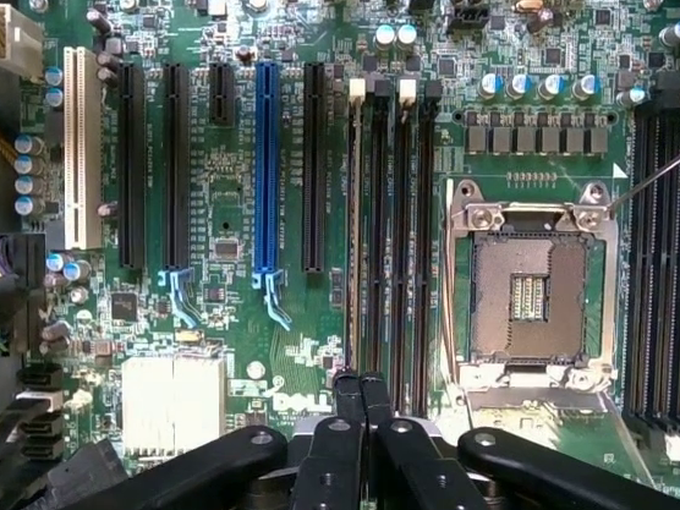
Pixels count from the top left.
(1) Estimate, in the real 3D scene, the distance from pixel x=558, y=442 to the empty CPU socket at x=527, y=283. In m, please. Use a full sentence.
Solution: The 3D distance between pixel x=558, y=442 and the empty CPU socket at x=527, y=283 comes to 0.074 m.
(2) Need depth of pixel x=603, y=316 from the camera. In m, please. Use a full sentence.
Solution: Measured from the camera, pixel x=603, y=316 is 0.216 m away.
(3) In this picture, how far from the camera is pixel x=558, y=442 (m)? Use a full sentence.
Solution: The z-distance from the camera to pixel x=558, y=442 is 0.220 m.
